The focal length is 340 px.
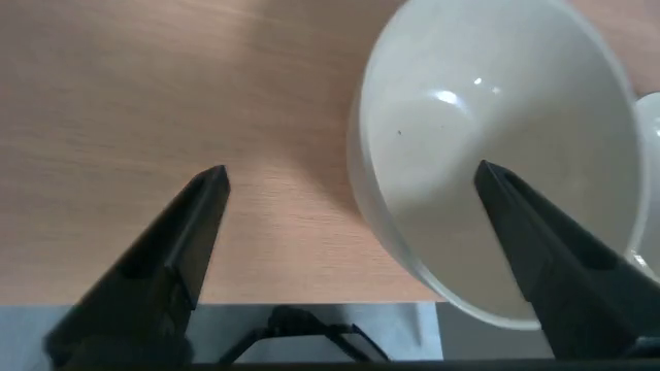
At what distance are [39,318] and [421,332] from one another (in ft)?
3.039

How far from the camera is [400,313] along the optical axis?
3.344 feet

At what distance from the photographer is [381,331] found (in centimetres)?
99.6

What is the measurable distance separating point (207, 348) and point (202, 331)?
4.4 cm

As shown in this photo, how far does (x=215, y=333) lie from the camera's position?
83.7 centimetres

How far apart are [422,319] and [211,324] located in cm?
61.6

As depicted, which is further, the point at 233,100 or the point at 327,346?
the point at 327,346

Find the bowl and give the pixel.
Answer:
[496,156]

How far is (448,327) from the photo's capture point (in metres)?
0.878

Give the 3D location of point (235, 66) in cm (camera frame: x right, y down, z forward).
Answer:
(-4.7, -6.1, 16.8)

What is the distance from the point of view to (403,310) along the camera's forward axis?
1.025 m

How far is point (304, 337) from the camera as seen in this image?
724 mm

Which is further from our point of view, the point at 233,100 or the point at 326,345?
the point at 326,345

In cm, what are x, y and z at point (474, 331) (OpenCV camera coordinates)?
(33.6, 32.8, 77.2)

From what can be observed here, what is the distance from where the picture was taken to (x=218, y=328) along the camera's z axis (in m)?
0.847

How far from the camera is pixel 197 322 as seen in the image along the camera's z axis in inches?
32.84

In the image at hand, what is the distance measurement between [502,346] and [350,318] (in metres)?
0.411
